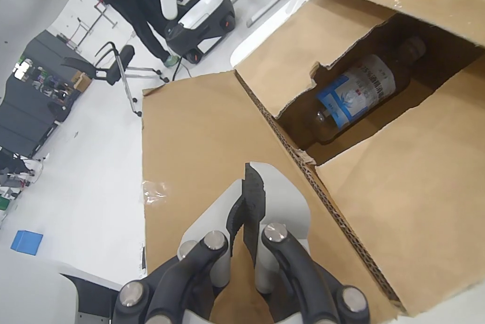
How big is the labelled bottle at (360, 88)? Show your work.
Physical span ≈ 19.3 cm
Opposite edges: (307, 127), (424, 44)
Span in pixels = √((424 - 307)² + (127 - 44)²) = 143 px
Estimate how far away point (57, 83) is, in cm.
403.6
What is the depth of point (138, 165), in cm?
198.3
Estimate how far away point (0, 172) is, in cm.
372.4
